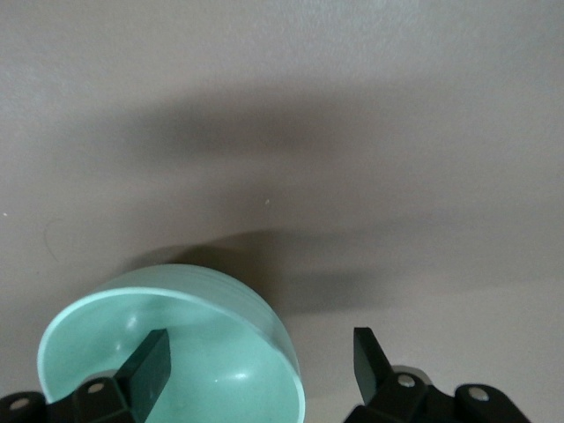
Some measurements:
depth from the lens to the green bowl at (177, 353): 8.6 inches
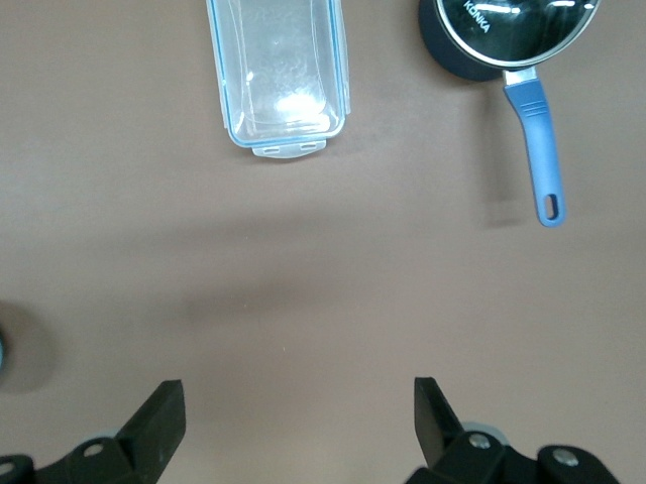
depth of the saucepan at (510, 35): 16.1 inches
